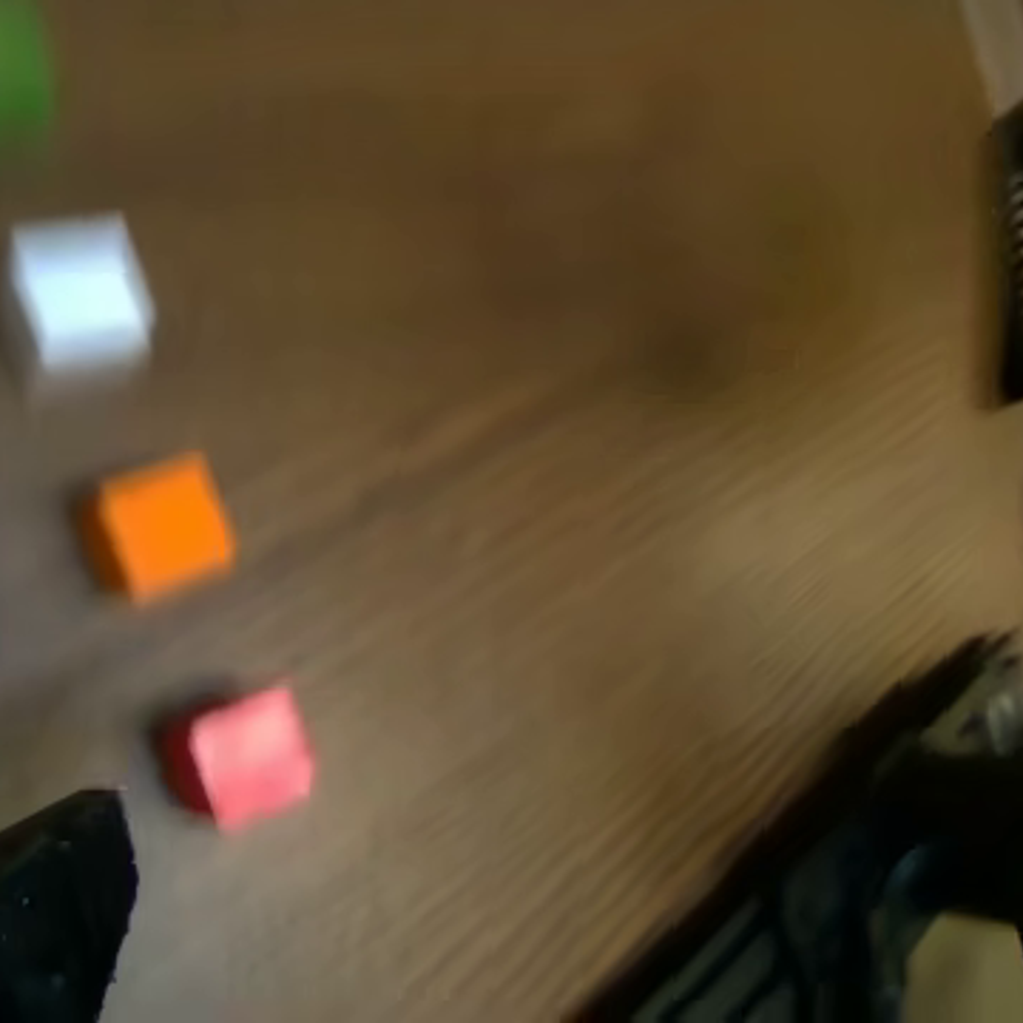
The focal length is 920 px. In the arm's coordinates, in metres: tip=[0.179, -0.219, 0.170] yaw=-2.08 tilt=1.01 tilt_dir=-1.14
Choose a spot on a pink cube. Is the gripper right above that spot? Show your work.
Pink cube: at (245, 751)
Where the gripper would land: (108, 798)
Error right in the picture ≈ 0.024 m
Error up in the picture ≈ 0.012 m
Picture right, in the arm's axes = (cos(yaw), sin(yaw)) = (cos(-2.08), sin(-2.08)) = (-0.487, -0.873)
Picture up, in the arm's axes = (-sin(yaw), cos(yaw)) = (0.873, -0.487)
Move = error right × picture right + error up × picture up = 0.024 × (-0.487, -0.873) + 0.012 × (0.873, -0.487) = (-0.001, -0.027) m
Target = tip + move = (0.179, -0.219) + (-0.001, -0.027) = (0.178, -0.246) m
Distance to move = √((-0.001)² + (-0.027)²) = 0.027 m
Lined up (within 0.02 m)? 0.027 ≥ 0.02, so no
